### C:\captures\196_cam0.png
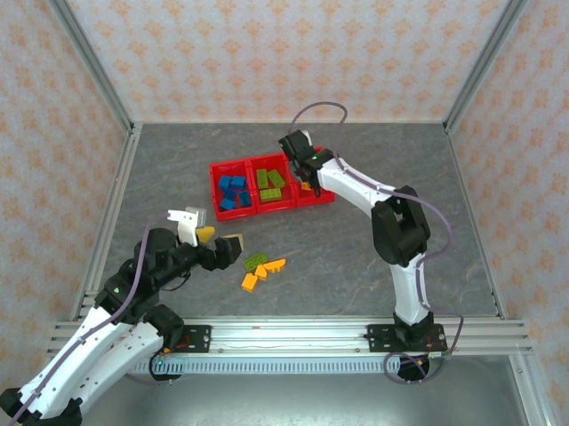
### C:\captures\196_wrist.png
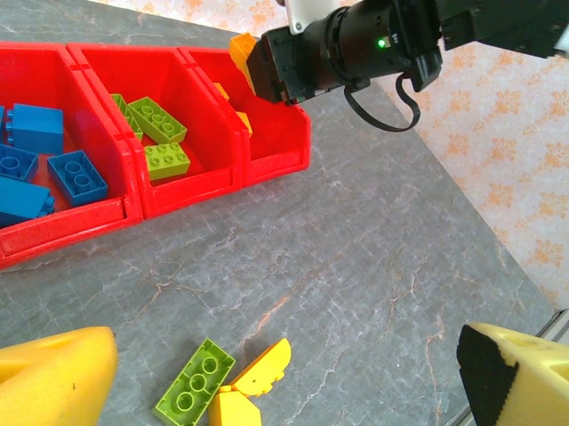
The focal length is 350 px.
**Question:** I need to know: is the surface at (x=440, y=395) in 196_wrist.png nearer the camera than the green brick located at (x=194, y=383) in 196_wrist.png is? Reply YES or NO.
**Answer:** NO

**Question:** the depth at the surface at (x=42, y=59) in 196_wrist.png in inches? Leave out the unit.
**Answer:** 12

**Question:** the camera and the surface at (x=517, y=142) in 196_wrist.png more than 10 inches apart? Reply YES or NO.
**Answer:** YES

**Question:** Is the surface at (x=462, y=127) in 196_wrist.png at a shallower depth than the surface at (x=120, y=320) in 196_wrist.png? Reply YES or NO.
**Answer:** NO

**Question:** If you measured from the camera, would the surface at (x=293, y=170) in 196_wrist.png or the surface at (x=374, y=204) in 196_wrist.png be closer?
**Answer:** surface at (x=293, y=170) in 196_wrist.png

